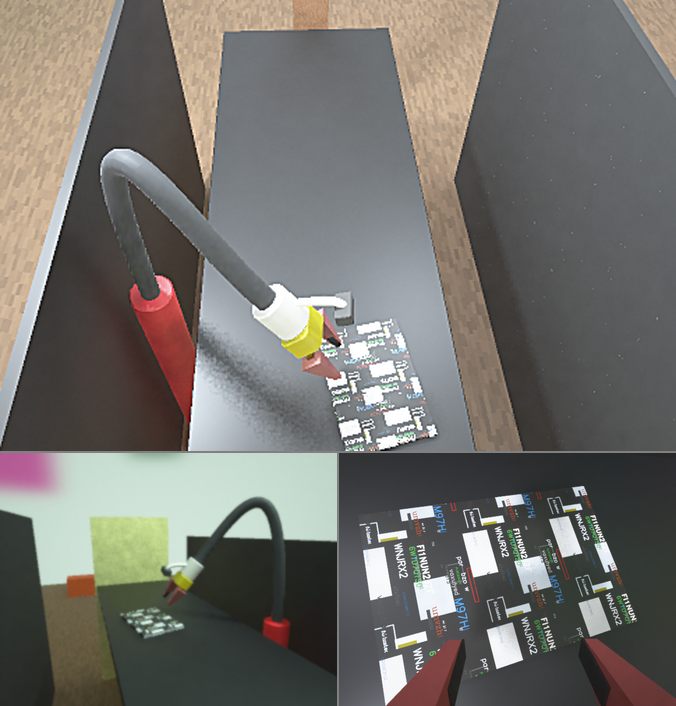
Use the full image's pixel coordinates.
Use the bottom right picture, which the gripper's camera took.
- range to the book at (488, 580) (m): 0.19
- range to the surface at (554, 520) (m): 0.23
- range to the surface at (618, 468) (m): 0.28
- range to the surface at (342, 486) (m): 0.20
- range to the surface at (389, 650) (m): 0.16
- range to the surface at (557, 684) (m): 0.19
